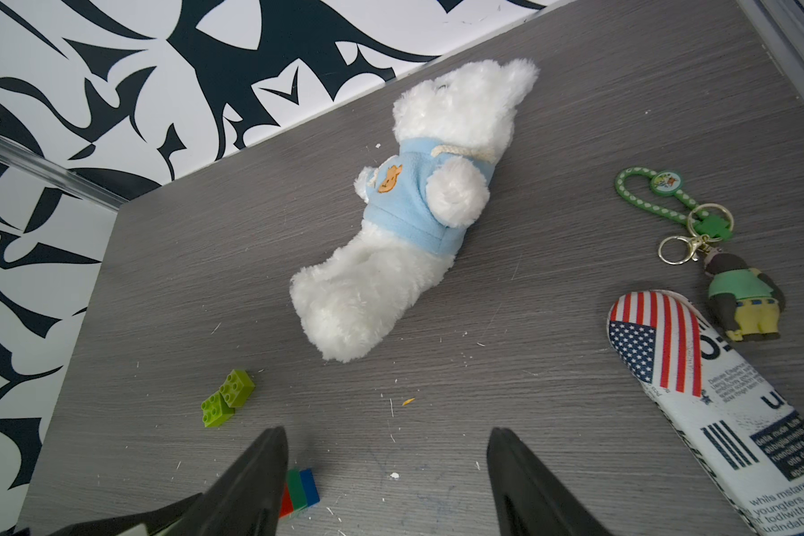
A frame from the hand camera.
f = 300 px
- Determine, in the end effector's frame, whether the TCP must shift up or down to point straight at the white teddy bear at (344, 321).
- down
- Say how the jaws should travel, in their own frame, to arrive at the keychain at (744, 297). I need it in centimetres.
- right 24.9 centimetres, down 2.3 centimetres, forward 12.3 centimetres
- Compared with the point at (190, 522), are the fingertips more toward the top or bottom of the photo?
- top
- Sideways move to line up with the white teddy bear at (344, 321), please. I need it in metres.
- left 0.036 metres
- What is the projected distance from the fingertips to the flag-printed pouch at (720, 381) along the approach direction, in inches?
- 3.4 inches
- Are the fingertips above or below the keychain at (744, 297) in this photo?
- below
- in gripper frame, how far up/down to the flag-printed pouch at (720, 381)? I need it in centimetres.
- down 6.1 centimetres
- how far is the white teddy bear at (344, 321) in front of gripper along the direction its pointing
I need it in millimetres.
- 114 millimetres
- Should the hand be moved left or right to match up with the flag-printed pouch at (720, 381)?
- right
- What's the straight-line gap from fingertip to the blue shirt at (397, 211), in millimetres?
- 209 millimetres
